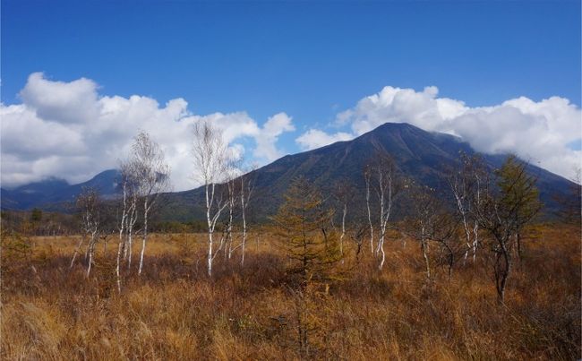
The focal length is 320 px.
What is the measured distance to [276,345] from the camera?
509 centimetres

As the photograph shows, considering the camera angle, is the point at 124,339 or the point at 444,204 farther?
the point at 444,204

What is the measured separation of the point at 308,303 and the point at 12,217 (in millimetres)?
90165

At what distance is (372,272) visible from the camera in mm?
15008

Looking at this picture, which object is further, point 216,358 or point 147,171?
point 147,171

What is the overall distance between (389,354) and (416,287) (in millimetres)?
7006

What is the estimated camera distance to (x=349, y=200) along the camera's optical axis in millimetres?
23750

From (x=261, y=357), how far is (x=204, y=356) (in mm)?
933

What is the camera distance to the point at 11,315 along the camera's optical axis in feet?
22.3

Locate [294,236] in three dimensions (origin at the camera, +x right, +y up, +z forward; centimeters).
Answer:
(10, -188, 1078)

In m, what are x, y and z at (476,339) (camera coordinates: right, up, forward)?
(2.90, -2.48, 5.05)

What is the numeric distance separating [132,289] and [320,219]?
7.41 m

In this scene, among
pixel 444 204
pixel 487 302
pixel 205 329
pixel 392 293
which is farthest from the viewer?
pixel 444 204

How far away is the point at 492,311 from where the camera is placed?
23.3 ft

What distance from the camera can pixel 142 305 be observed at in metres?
8.06

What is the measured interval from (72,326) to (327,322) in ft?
15.6

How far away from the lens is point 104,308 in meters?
7.84

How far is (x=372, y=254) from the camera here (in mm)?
22438

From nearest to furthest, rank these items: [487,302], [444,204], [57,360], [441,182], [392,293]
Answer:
[57,360]
[487,302]
[392,293]
[444,204]
[441,182]

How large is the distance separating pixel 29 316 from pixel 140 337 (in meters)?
2.74

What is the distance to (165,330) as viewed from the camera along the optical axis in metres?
5.96

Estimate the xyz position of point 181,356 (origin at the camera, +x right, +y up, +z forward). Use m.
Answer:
(-1.63, -2.61, 4.81)
